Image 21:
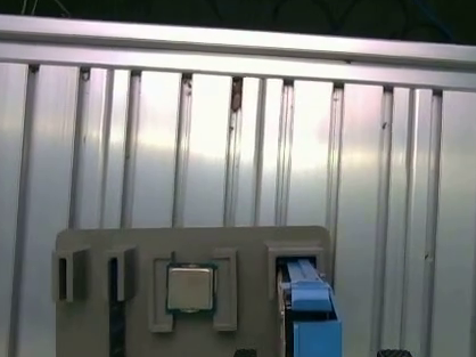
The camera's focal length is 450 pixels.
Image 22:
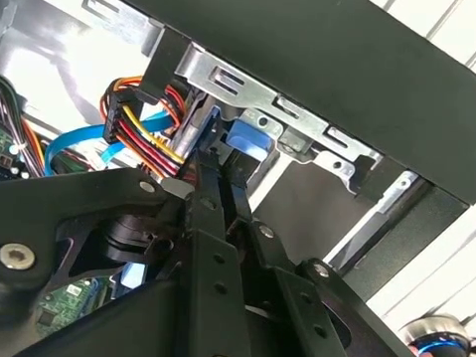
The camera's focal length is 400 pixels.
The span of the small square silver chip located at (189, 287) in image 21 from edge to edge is 0.03 meters.
